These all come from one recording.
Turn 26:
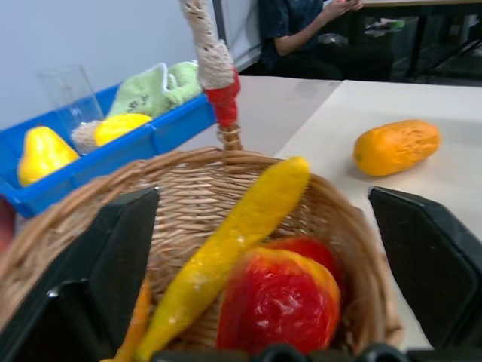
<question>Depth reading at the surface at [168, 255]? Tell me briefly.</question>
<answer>Looks like 0.26 metres.</answer>
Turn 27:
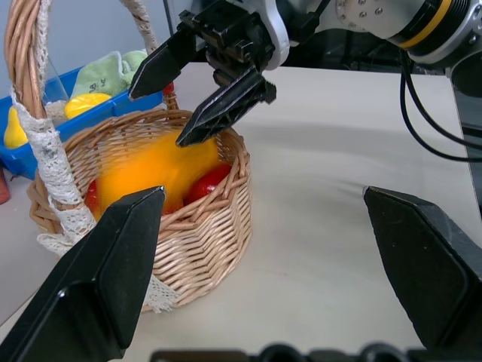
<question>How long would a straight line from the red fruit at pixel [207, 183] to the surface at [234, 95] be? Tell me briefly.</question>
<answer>About 0.12 metres, straight-line.</answer>
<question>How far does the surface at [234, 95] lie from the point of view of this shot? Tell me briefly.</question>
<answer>0.19 metres, roughly.</answer>
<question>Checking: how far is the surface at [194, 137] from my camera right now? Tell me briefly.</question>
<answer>Somewhere near 0.20 metres.</answer>
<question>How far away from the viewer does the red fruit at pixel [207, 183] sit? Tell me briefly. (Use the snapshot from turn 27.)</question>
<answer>That's 0.30 metres.</answer>
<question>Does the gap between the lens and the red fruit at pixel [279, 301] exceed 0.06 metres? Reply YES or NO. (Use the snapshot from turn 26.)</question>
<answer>YES</answer>
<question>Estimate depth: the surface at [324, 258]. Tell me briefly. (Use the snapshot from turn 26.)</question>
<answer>I'd say 0.16 metres.</answer>
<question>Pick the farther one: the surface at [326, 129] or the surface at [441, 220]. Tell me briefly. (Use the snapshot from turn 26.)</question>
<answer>the surface at [326, 129]</answer>
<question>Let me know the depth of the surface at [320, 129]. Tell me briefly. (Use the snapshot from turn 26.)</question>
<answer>I'd estimate 0.46 metres.</answer>
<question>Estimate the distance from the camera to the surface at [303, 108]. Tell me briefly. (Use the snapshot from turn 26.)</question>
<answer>It's about 0.53 metres away.</answer>
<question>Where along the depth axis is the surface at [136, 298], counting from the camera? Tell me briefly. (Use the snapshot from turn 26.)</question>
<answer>About 0.08 metres.</answer>
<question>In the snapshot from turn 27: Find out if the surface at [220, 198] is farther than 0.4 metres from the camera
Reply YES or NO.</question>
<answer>NO</answer>
